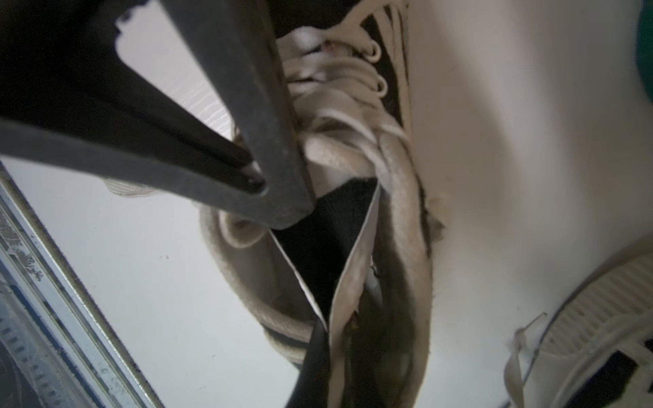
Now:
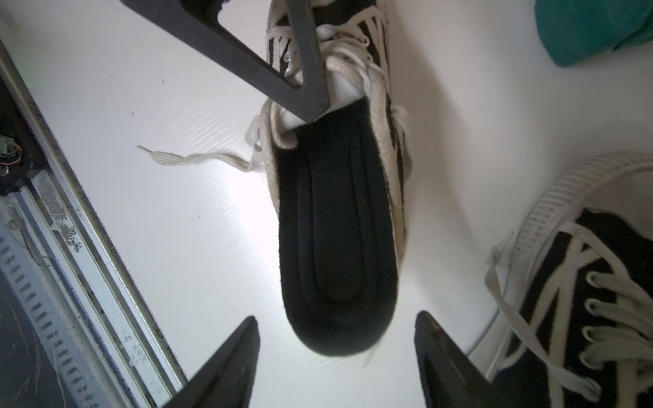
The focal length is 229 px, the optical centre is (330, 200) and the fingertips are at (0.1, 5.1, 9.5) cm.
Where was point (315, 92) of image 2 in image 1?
[287, 196]
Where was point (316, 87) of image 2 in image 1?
[287, 190]
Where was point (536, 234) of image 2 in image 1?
[581, 336]
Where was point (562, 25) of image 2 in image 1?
out of view
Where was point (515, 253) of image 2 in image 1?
[546, 344]
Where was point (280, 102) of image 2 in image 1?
[229, 210]
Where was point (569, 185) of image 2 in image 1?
[640, 285]
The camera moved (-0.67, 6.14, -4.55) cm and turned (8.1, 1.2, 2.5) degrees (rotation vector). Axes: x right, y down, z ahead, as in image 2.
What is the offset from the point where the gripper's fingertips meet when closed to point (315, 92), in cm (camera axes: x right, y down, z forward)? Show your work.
In image 1: (287, 196)
Lens distortion: small
With the camera's turn undone = (287, 196) rotated by (-8.1, -1.2, -2.5) degrees = (282, 231)
Shift in y = 231 - 92 = 139 px
Pixels from centre = 231 - 200 = 31 px
Depth = (focal length × move down - pixels from centre × move ahead) / shift = (229 × 6.14 - 31 × (-4.55)) / 139 = (1406.06 - (-141.05)) / 139 = 1547.11 / 139 = 11.1 cm
Right of the camera ≈ -0.7 cm
Down from the camera ≈ -4.9 cm
From the fingertips = (right, down, depth) - fingertips = (-0.7, -4.9, 11.1) - (0.1, 5.1, 9.5) = (-0.8, -10.0, 1.6) cm
Between the fingers? no
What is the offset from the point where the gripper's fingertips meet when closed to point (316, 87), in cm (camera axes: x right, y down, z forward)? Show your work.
In image 1: (287, 190)
Lens distortion: small
With the camera's turn undone = (287, 190) rotated by (-8.1, -1.2, -2.5) degrees = (282, 224)
Shift in y = 224 - 87 = 137 px
Pixels from centre = 224 - 200 = 24 px
Depth = (focal length × move down - pixels from centre × move ahead) / shift = (229 × 6.14 - 24 × (-4.55)) / 137 = (1406.06 - (-109.2)) / 137 = 1515.26 / 137 = 11.1 cm
Right of the camera ≈ -0.7 cm
Down from the camera ≈ -5.1 cm
From the fingertips = (right, down, depth) - fingertips = (-0.7, -5.1, 11.1) - (0.1, 5.1, 9.5) = (-0.8, -10.2, 1.6) cm
Between the fingers? no
